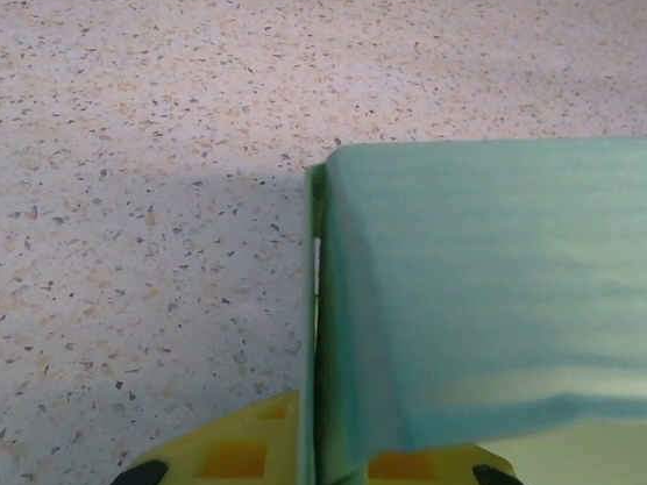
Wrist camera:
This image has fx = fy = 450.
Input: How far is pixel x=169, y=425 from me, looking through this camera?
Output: Around 12.7 cm
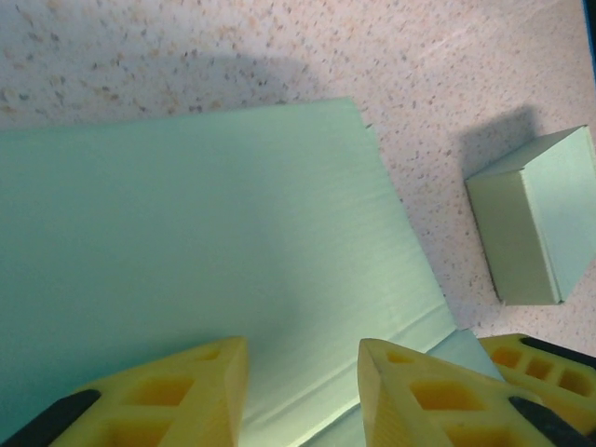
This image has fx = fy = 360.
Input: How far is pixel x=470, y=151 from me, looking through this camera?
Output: Around 28.3 cm
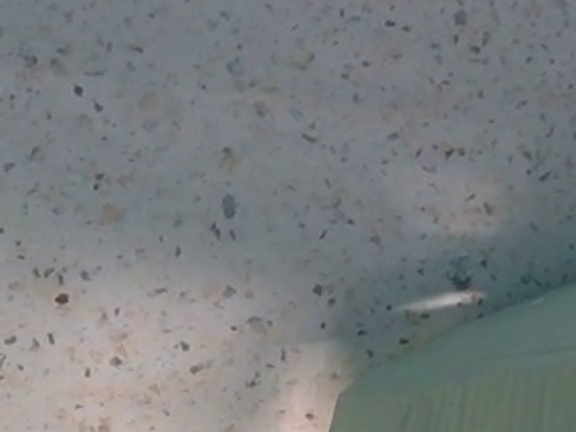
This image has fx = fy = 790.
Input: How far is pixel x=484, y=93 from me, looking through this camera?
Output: Around 21.5 cm
